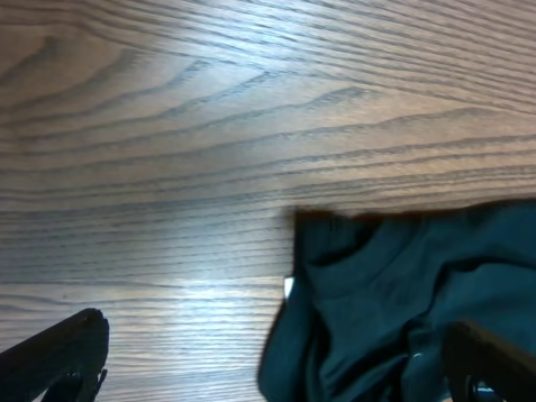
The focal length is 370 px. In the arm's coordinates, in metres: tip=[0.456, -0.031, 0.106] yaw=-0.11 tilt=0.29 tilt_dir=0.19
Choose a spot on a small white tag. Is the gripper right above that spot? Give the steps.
Small white tag: at (290, 286)
Going straight down, the gripper lands at: (218, 188)
Gap right in the picture ~ 0.043 m
Gap up in the picture ~ -0.071 m
Picture right, in the arm's axes = (cos(yaw), sin(yaw)) = (cos(-0.11), sin(-0.11)) = (0.994, -0.110)
Picture up, in the arm's axes = (-sin(yaw), cos(yaw)) = (0.110, 0.994)
Move = gap right * picture right + gap up * picture up = 0.043 * (0.994, -0.110) + (-0.071) * (0.110, 0.994) = (0.035, -0.075) m
New position = tip + move = (0.456, -0.031) + (0.035, -0.075) = (0.491, -0.106) m
Length of the move = sqrt(0.035**2 + (-0.075)**2) = 0.083 m
Lined up (within 0.02 m)? 0.083 >= 0.02, so no
